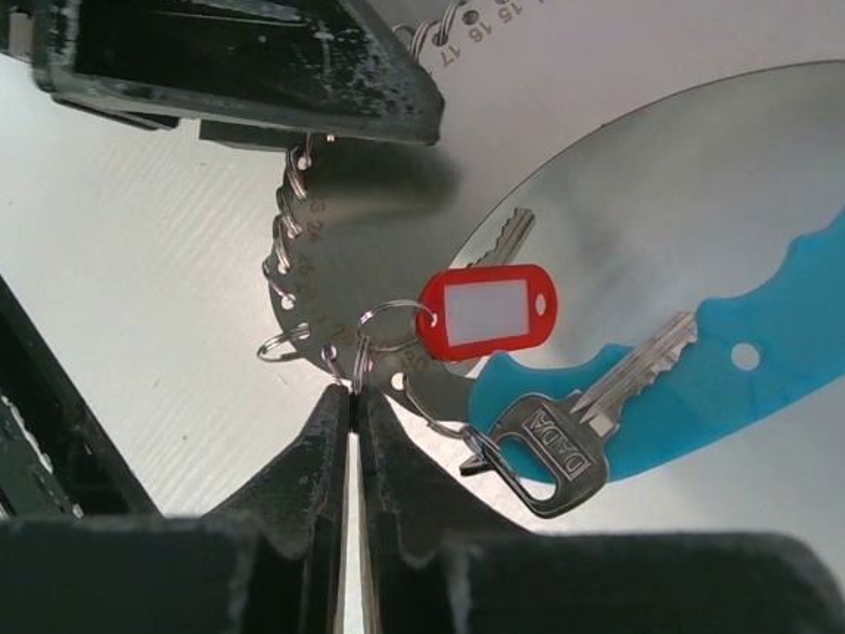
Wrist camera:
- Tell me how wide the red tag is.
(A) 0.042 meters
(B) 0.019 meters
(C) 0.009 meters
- B
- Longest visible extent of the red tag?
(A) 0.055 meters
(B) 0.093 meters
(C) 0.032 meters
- C
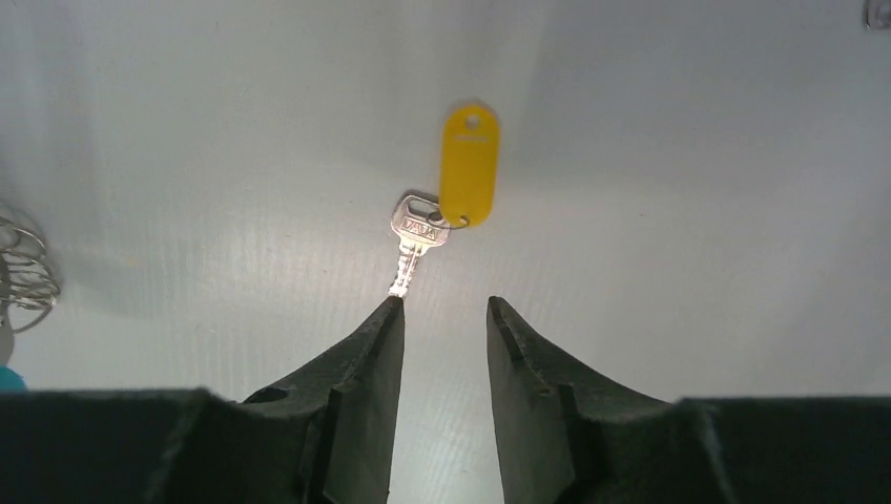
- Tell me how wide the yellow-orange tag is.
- 0.022 meters
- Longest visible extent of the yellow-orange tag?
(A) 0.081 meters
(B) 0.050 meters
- B
